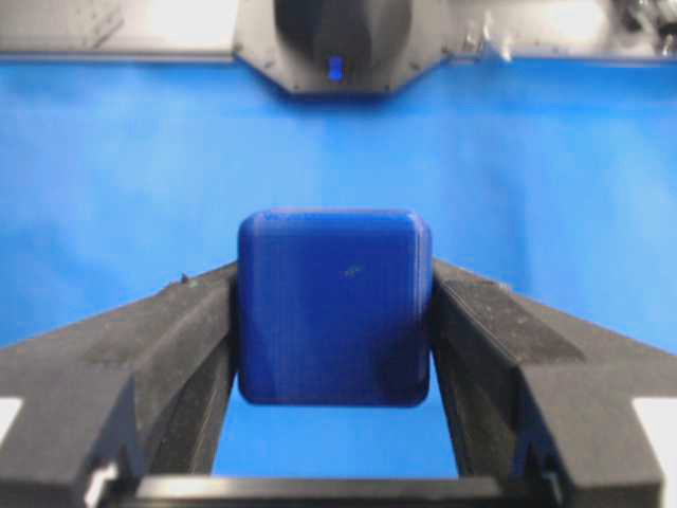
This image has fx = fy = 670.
Query: What's the depth of the blue block at (333, 307) in this frame? Use a full sentence.
Result: The camera's distance to the blue block at (333, 307) comes out to 5.6 inches.
Query: What's the depth of pixel (657, 211) in this frame? Tell me briefly.
Result: The camera's distance to pixel (657, 211) comes out to 20.5 inches.
Query: What's the depth of pixel (636, 212) in this frame? Tell me briefly.
Result: The camera's distance to pixel (636, 212) comes out to 20.5 inches.
Query: What's the depth of pixel (427, 420) in this frame? Tell me briefly.
Result: The camera's distance to pixel (427, 420) comes out to 16.5 inches.
